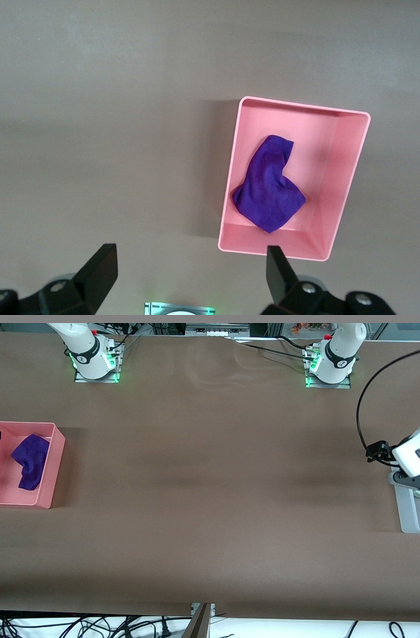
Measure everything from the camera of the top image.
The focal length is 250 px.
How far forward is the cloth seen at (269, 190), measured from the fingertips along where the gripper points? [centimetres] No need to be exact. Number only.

40

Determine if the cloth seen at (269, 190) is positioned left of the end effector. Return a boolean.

false

